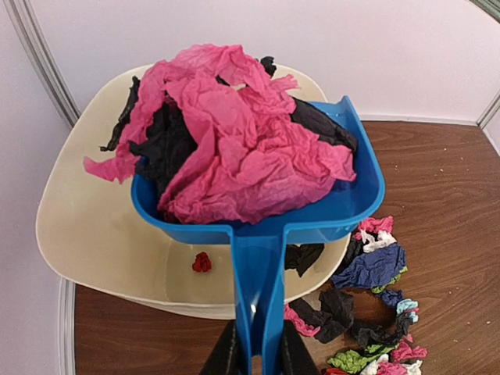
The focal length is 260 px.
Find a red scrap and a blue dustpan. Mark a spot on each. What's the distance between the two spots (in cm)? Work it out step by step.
Red scrap: pixel (201, 265), depth: about 37.1 cm
Blue dustpan: pixel (356, 198), depth: about 12.7 cm
Difference across the image: about 16.5 cm
Depth difference = 37.1 - 12.7 = 24.4 cm
Distance = sqrt(difference across the image^2 + depth difference^2) = sqrt(16.5^2 + 24.4^2) = 29.5 cm
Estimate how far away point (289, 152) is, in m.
0.123
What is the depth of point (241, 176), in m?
0.109
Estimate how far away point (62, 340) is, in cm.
29.1
